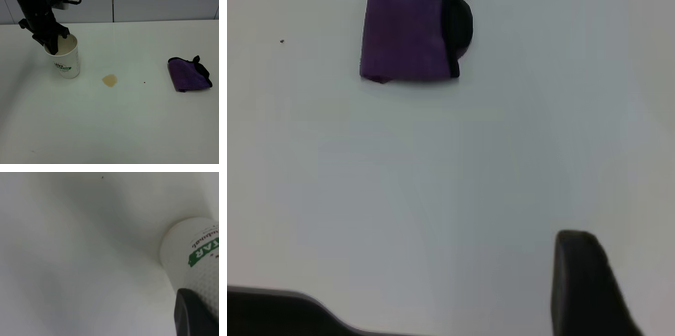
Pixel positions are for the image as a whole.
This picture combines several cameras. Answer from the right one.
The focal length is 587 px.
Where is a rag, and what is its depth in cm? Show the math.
Pixel: (408, 33)
Edges: (364, 28), (473, 29)
Size in pixels = √((473 - 364)² + (29 - 28)²) = 109 px
Actual size ≈ 11.3 cm
Depth = focal length · actual size / size in pixels = 587 · 11.3 / 109 = 60.9 cm
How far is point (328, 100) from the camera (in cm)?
55.9
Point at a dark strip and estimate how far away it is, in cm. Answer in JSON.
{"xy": [230, 309], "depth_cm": 45.4}
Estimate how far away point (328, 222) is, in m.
0.494
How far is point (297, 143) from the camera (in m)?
0.533
